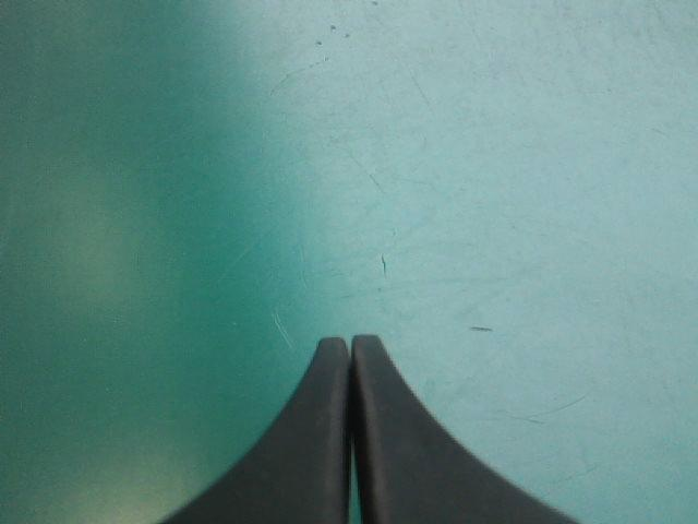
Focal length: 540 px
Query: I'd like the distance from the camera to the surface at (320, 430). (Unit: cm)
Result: 8.0 cm
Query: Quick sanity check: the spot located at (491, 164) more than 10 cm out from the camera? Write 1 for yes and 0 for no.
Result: 1
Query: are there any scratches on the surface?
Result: yes, quite a few
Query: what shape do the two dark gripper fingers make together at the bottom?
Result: a triangle pointing up
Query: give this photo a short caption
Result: gripper over a scuffed teal surface
